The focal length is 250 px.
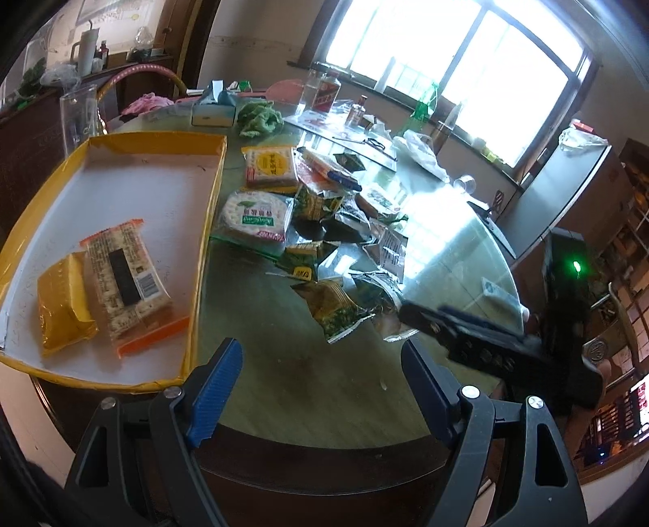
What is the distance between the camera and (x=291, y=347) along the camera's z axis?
23.0cm

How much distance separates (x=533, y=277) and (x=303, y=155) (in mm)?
1570

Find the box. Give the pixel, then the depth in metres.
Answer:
(122, 195), 0.213 metres

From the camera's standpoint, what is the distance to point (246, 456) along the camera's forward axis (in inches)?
5.97

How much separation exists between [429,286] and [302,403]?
26.3cm

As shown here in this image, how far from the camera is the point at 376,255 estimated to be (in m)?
0.292

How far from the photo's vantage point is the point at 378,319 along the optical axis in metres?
0.230

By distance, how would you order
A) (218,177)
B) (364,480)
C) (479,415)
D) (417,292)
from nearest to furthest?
(479,415), (364,480), (218,177), (417,292)

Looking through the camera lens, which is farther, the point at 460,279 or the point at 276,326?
the point at 460,279

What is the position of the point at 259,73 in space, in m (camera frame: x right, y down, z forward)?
(-0.438, -1.417, 1.304)

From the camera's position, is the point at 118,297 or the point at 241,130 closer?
the point at 118,297

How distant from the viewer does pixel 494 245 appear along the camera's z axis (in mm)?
577

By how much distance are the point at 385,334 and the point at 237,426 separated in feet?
0.506

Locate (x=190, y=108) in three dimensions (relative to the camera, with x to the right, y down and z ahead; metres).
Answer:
(-0.316, -0.399, 0.440)

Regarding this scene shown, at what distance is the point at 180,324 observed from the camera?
15.9cm

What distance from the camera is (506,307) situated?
408 millimetres

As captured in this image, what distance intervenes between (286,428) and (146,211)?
9.97 inches

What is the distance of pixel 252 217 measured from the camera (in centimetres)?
24.7
